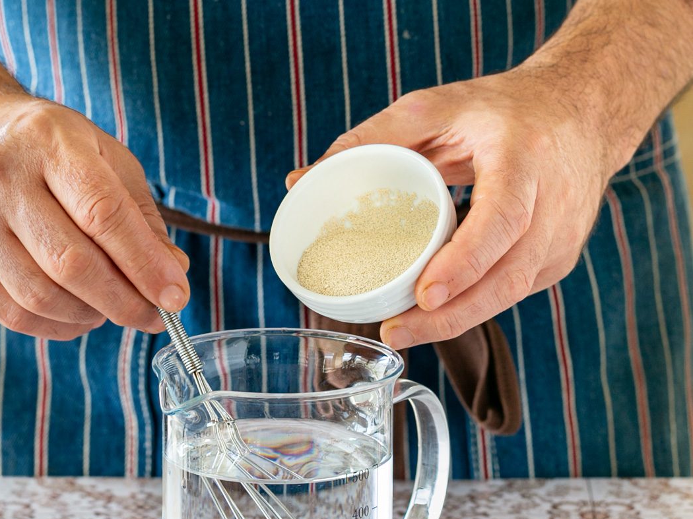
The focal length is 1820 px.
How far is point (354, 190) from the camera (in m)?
0.762
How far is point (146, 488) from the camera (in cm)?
89.8
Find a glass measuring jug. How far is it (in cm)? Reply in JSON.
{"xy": [306, 475], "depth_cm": 68.8}
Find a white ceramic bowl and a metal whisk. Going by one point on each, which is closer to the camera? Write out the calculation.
White ceramic bowl: pixel (336, 202), depth ~ 76.4 cm
Metal whisk: pixel (263, 506), depth ~ 69.3 cm
Depths: 69.3 < 76.4
Answer: metal whisk
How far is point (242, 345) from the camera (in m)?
0.724
